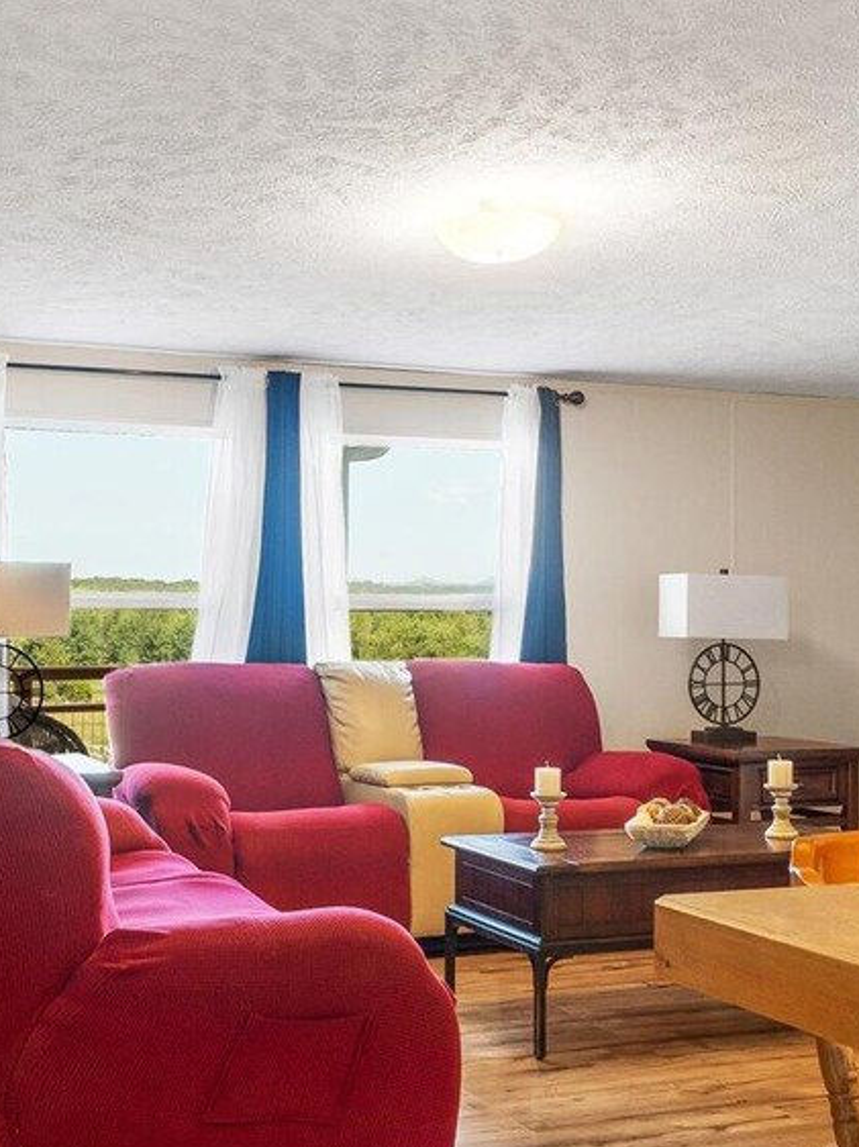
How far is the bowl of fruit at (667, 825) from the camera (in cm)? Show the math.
Edge pixels: (624, 823), (708, 823)
Physical size ≈ 25.9 cm
Apparent size = 708 - 624 = 84 px
Focal length ≈ 1640 px
Depth = focal length · physical size / apparent size = 1640 · 25.9 / 84 = 505.7 cm
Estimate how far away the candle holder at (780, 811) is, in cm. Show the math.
Edge pixels: (781, 787), (781, 846)
Physical size ≈ 19.5 cm
Apparent size = 846 - 787 = 59 px
Depth = focal length · physical size / apparent size = 1640 · 19.5 / 59 = 542.0 cm
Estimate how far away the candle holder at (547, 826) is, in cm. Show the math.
Edge pixels: (551, 799), (548, 855)
Physical size ≈ 17.2 cm
Apparent size = √((551 - 548)² + (855 - 799)²) = 56 px
Depth = focal length · physical size / apparent size = 1640 · 17.2 / 56 = 503.7 cm
